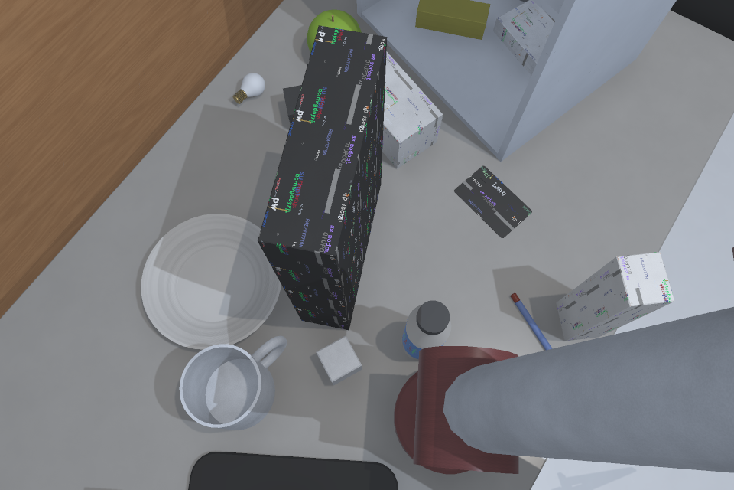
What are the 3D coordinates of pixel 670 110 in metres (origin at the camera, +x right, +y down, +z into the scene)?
(0.400, -0.177, 0.762)

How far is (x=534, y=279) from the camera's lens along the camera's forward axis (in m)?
0.688

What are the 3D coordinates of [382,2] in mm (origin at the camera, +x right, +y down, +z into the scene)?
(22, -339, 810)

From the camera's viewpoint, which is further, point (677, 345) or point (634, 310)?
point (634, 310)

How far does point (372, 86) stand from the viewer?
1.476ft

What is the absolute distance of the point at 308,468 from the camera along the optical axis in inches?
24.06

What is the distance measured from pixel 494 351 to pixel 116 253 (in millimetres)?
476

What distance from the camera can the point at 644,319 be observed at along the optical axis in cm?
154.6

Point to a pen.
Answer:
(531,321)

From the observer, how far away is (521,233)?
70.7cm

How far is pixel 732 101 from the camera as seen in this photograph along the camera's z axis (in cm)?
76.6

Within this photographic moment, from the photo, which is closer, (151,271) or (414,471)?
(414,471)

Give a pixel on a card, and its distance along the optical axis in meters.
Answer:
[492, 201], 0.720 meters

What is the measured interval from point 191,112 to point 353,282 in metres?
0.345

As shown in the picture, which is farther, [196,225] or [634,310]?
[196,225]

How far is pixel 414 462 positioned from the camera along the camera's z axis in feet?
1.544

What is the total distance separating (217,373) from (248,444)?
8.5 centimetres

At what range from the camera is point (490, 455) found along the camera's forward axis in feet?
1.431

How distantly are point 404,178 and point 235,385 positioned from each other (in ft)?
1.053
